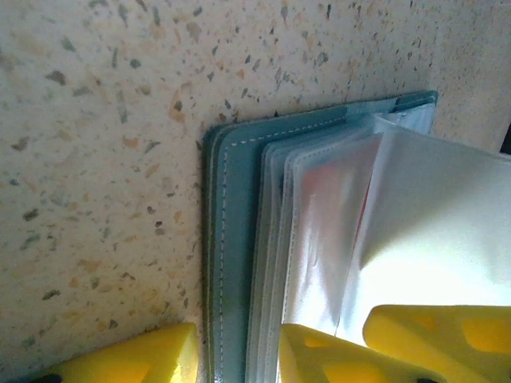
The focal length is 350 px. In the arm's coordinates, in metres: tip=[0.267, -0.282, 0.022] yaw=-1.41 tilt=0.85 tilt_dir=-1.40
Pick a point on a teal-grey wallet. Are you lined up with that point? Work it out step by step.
Teal-grey wallet: pixel (238, 232)
Spot straight below the gripper: (219, 328)
Error right in the image ~ 0.007 m
Error up in the image ~ 0.028 m
Image right, in the arm's axes = (cos(yaw), sin(yaw)) = (cos(-1.41), sin(-1.41)) = (0.160, -0.987)
Image up, in the arm's axes = (-sin(yaw), cos(yaw)) = (0.987, 0.160)
Move = error right * image right + error up * image up = 0.007 * (0.160, -0.987) + 0.028 * (0.987, 0.160) = (0.029, -0.002) m
Target = tip + move = (0.267, -0.282) + (0.029, -0.002) = (0.296, -0.284) m
Distance to move = sqrt(0.029**2 + (-0.002)**2) = 0.029 m
Lined up (within 0.02 m)? 0.029 >= 0.02, so no
